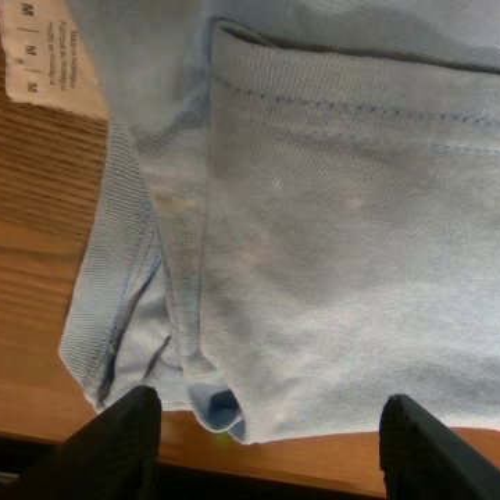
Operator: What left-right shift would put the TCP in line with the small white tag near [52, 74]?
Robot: Just about 5.1 centimeters left.
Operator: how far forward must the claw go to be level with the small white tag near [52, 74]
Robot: About 4.1 centimeters, forward only.
